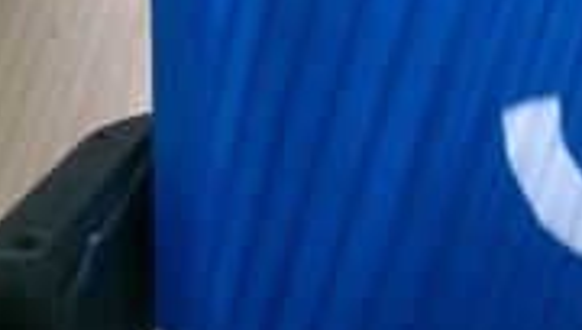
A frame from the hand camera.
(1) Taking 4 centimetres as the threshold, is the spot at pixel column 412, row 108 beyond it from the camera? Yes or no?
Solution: Yes.
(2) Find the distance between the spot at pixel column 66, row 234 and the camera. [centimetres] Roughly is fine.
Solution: Its depth is about 7 centimetres.
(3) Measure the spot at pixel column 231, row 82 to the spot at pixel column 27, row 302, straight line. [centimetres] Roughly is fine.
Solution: approx 3 centimetres
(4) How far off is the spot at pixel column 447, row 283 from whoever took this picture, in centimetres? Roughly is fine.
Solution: Depth: 6 centimetres.
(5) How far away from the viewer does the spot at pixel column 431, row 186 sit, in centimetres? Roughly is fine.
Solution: Maybe 5 centimetres.
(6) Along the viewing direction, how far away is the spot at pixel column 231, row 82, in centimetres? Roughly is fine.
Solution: Looks like 6 centimetres.
